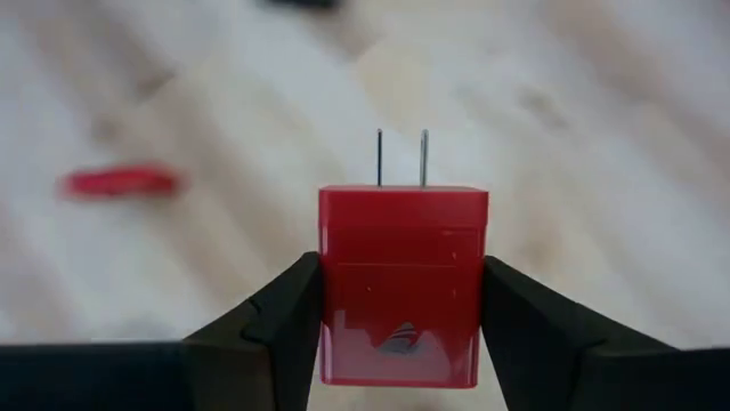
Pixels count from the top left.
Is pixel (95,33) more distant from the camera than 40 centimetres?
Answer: no
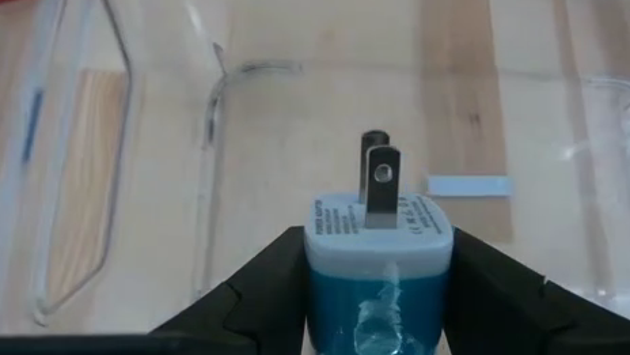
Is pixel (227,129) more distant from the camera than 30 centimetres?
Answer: no
